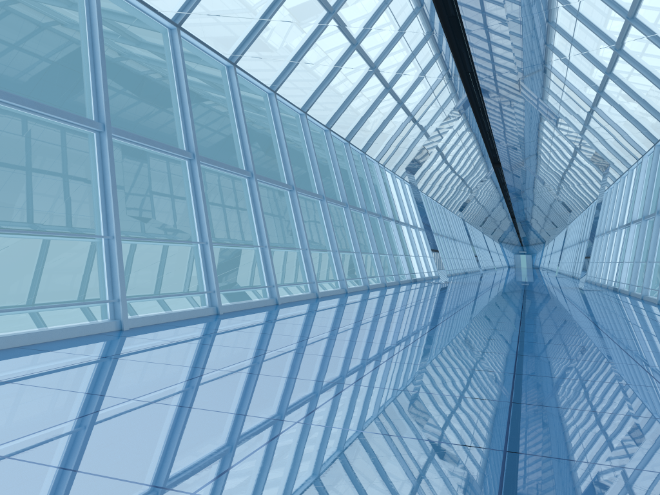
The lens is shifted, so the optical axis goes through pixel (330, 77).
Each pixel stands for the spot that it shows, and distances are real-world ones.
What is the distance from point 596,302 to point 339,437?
1211 centimetres

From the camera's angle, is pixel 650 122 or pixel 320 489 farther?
pixel 650 122

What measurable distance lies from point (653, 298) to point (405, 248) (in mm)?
24061

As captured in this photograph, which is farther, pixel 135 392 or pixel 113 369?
pixel 113 369

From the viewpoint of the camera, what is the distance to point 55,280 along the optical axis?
141 ft

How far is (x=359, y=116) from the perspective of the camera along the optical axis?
13500 mm

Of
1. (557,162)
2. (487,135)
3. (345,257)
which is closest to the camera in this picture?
(487,135)

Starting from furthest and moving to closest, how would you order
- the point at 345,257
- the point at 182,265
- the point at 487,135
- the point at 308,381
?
the point at 182,265 > the point at 345,257 > the point at 487,135 > the point at 308,381

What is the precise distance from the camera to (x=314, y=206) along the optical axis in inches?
1236

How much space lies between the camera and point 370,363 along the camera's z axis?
14.3 feet

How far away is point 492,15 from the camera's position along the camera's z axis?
6.57 meters

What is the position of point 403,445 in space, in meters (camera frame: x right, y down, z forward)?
(0.34, 1.67, 2.48)

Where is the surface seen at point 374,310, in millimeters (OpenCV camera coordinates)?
(718, 3746, 8752)

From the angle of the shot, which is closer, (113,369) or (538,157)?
(113,369)

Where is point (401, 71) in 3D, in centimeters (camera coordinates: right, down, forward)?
(118, -10, 902)

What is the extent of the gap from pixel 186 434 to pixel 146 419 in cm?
33

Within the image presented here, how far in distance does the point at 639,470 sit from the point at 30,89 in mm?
55289

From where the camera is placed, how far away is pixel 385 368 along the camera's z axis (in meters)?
4.19

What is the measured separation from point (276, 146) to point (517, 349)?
103ft

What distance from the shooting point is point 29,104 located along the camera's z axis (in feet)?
18.6

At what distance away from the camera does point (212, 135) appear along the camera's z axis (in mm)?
40171

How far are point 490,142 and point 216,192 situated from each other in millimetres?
26751

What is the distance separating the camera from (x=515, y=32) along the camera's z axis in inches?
283
